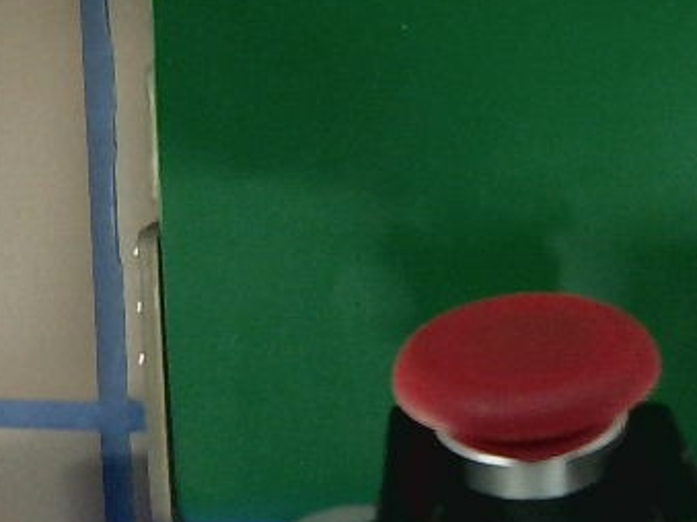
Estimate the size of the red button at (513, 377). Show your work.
Real size ≈ 4.1 cm
Endpoints: (395, 377), (656, 377)
Apparent size = 656 − 395 = 261 px
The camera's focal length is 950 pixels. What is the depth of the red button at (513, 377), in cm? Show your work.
Depth = focal length × real size / apparent size = 950 × 4.1 / 261 = 14.9 cm
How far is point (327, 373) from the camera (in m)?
0.235
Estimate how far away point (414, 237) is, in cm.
23.0
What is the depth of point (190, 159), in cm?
23.0
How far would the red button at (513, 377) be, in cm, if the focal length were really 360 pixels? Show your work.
Depth = focal length × real size / apparent size = 360 × 4.1 / 261 = 5.7 cm
